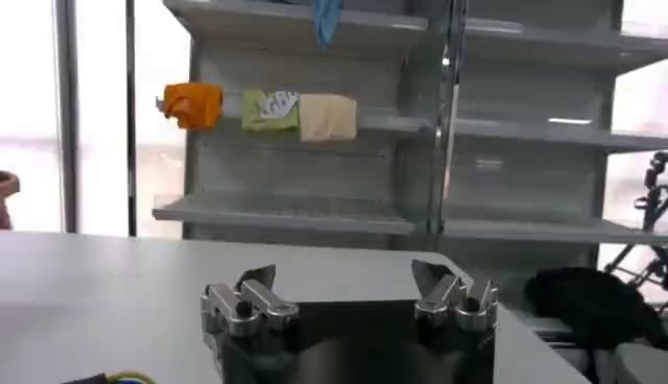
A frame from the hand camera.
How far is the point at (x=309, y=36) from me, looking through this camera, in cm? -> Roughly 127.6 cm from the viewpoint.
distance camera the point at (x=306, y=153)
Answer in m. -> Close to 1.518 m.
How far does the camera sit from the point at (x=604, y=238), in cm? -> Estimated at 132.0 cm.
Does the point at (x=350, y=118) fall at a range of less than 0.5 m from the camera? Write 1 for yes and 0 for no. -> 0
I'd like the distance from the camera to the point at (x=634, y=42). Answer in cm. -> About 122.2 cm from the camera.
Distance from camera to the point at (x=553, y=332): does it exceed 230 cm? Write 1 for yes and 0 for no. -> 0
